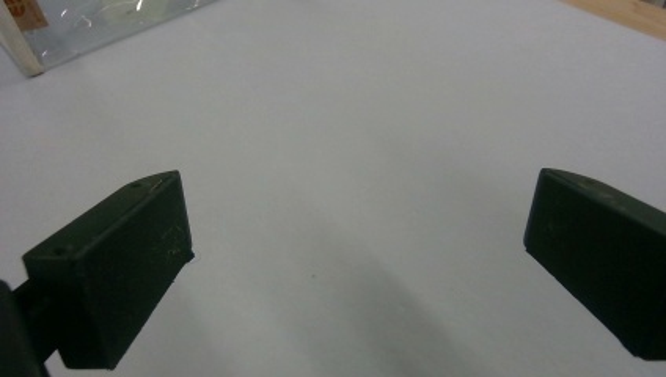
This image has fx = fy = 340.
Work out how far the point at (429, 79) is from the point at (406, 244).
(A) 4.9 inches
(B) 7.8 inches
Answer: (A) 4.9 inches
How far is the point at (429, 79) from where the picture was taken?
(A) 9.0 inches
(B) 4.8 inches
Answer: (A) 9.0 inches
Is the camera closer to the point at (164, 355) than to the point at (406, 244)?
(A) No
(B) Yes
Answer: (B) Yes
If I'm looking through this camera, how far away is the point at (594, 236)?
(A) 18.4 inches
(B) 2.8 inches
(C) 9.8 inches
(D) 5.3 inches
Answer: (B) 2.8 inches
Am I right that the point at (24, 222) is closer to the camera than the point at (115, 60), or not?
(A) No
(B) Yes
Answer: (B) Yes
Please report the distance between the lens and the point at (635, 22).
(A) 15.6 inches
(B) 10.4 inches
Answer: (B) 10.4 inches
